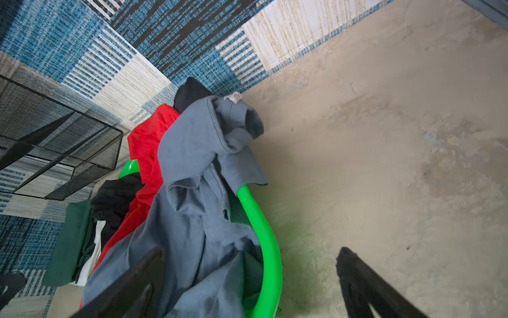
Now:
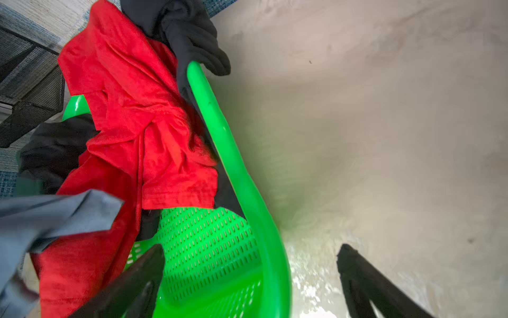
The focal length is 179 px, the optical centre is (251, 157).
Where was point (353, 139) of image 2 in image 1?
[323, 180]
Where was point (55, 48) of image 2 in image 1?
[117, 126]
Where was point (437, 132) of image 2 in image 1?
[375, 172]
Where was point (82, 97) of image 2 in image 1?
[135, 160]
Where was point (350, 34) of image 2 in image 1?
[316, 111]
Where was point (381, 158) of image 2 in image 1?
[343, 192]
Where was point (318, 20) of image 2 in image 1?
[296, 103]
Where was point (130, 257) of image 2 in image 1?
hidden
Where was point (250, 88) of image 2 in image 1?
[253, 148]
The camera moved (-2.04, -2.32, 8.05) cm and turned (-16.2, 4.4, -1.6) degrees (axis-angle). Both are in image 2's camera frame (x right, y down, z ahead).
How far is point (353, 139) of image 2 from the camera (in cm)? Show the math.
In image 1: (323, 180)
Lens distortion: small
With the camera's turn undone = (323, 180) rotated by (16.2, -4.4, 1.6) degrees = (308, 131)
Parallax in x = 308 − 353 = -45 px
Pixels from centre = 308 − 251 = 57 px
Depth = (focal length × move right − pixels from centre × move ahead) / parallax = (179 × (-2.04) − 57 × 8.05) / (-45) = (-365.16 − 458.85) / (-45) = -824.01 / (-45) = 18.3 cm
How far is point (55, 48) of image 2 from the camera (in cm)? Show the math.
In image 1: (117, 126)
Lens distortion: small, but non-square pixels can throw off triangulation
Depth by eye ≈ 38.6 cm
